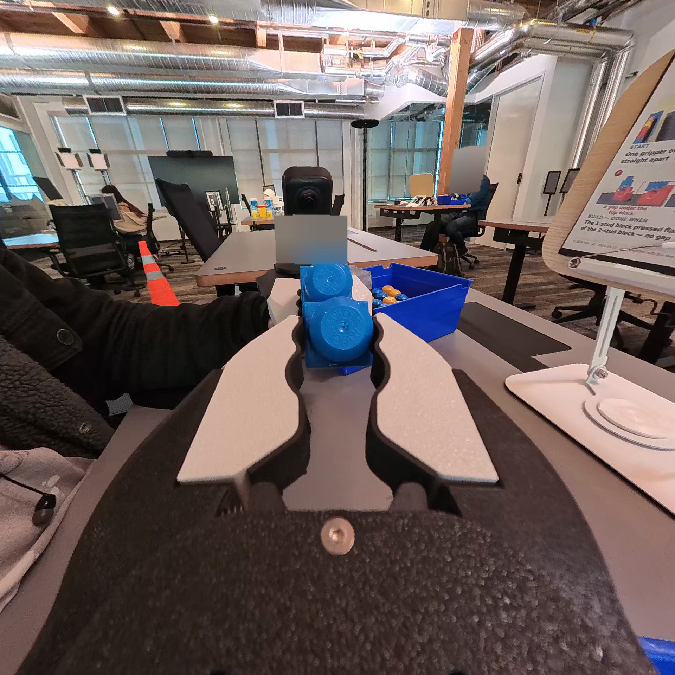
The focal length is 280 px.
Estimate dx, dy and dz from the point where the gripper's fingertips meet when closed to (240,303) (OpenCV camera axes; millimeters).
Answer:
(-123, -35, 218)

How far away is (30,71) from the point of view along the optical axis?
4100 mm

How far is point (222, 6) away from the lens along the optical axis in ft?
8.569

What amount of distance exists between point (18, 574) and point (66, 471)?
8.3cm

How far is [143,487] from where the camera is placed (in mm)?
60

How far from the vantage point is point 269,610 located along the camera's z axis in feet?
0.136

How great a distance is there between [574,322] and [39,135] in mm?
8377

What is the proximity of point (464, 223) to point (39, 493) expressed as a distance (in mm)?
4169

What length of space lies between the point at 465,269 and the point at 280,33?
405.0cm

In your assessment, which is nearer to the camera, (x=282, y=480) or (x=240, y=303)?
(x=282, y=480)

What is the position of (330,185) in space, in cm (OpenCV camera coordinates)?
(-0.6, -13.6, 25.2)

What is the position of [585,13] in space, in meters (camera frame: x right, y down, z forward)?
(2.918, -3.821, 3.336)

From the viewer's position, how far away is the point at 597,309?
1.944 meters

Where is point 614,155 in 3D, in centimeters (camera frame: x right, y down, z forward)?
(31.5, -20.7, 32.2)

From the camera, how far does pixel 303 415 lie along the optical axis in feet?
0.255

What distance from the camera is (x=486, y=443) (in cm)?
7.0

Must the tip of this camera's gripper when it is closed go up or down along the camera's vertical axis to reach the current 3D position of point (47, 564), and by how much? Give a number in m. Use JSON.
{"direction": "down", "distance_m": 0.183}

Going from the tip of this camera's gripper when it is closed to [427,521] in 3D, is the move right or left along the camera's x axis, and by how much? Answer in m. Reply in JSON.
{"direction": "right", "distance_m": 0.016}

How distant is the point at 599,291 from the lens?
72.85 inches

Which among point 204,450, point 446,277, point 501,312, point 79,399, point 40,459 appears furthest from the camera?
point 501,312

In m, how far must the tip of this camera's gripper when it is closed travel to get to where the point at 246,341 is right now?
0.244

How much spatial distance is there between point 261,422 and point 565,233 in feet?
1.464

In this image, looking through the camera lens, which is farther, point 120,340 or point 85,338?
point 120,340

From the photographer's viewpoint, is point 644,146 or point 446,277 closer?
point 644,146

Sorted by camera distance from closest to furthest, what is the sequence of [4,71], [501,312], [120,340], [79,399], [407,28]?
[79,399] → [120,340] → [501,312] → [407,28] → [4,71]

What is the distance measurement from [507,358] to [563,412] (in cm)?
13.2

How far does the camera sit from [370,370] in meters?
0.444
